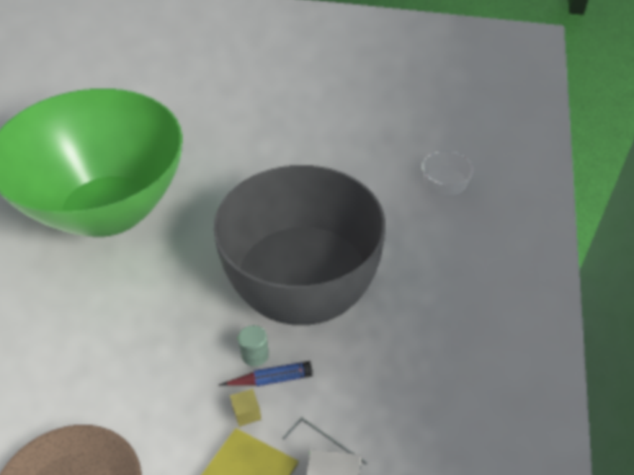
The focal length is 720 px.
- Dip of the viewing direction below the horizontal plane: 47 degrees
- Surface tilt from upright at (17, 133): 18 degrees
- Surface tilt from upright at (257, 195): 5 degrees
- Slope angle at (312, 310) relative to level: 79 degrees
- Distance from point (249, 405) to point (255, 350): 0.060 meters
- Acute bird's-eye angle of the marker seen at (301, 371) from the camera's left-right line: 11 degrees
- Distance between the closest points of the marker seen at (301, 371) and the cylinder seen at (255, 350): 0.010 meters
